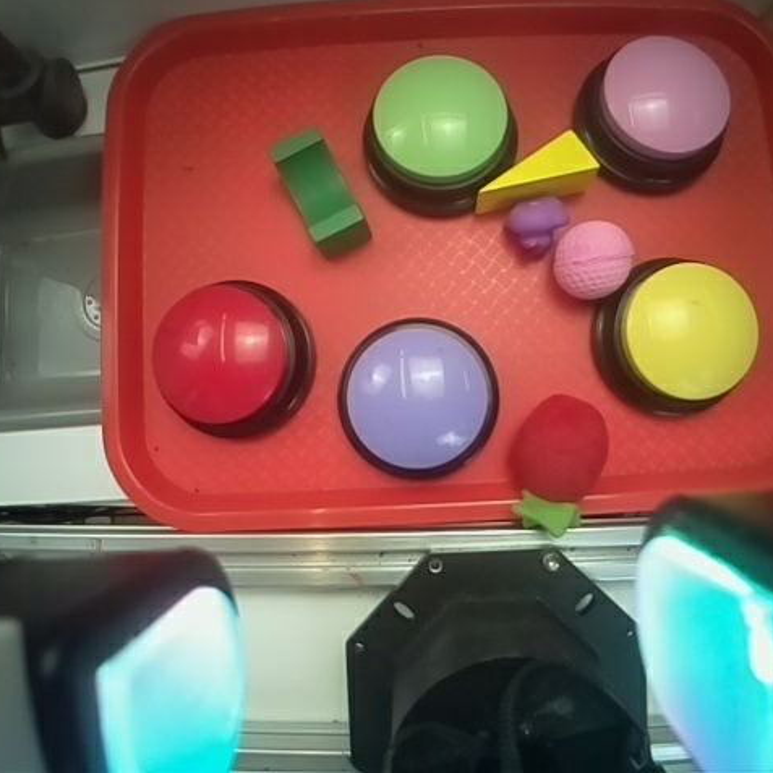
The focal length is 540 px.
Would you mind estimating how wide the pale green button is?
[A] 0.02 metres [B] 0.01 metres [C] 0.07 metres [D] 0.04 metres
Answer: [C] 0.07 metres
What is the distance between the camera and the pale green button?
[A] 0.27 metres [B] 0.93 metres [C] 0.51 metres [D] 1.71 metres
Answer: [A] 0.27 metres
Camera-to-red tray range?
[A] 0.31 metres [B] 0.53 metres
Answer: [A] 0.31 metres
